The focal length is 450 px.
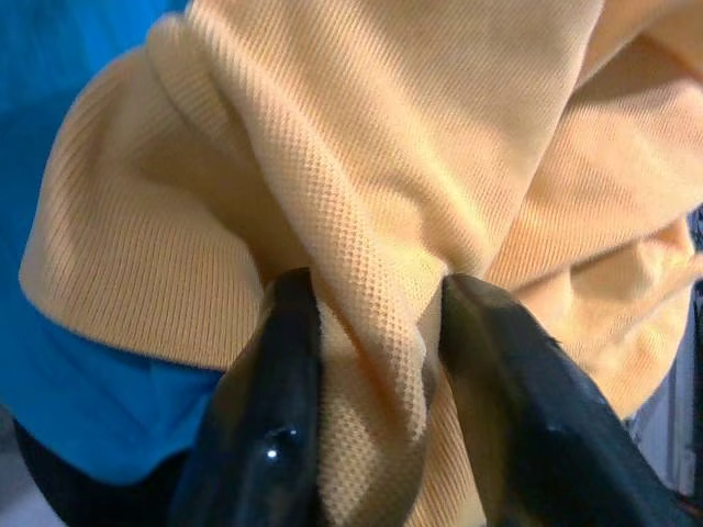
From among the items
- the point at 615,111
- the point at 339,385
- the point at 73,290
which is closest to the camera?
the point at 339,385

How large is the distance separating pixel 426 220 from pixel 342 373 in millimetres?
37

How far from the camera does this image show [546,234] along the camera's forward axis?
11.0 cm

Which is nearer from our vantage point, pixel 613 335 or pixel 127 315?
pixel 127 315

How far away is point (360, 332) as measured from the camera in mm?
69

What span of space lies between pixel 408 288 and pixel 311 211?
2.4cm

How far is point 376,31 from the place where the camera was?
82 millimetres

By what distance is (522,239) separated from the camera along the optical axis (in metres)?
0.109

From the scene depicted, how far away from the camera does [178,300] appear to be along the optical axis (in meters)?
0.093

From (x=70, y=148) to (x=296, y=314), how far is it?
0.182ft

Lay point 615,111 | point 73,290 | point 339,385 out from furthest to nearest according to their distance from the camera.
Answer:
point 615,111 → point 73,290 → point 339,385

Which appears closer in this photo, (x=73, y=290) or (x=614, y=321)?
(x=73, y=290)

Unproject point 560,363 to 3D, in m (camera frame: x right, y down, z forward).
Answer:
(0.029, 0.014, 0.064)

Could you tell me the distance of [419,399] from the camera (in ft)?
0.228

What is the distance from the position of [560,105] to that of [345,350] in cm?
7.3

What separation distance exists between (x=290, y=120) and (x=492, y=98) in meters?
0.046

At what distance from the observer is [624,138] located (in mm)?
117

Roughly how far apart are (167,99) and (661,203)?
12.1 centimetres

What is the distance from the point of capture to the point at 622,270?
12.6 cm

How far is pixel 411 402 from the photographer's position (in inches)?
2.68

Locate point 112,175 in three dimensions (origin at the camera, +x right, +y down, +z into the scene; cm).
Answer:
(-4.7, -1.7, 8.6)

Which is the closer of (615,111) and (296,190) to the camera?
(296,190)

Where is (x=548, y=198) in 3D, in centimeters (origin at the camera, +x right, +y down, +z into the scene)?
(4.8, -1.6, 11.1)
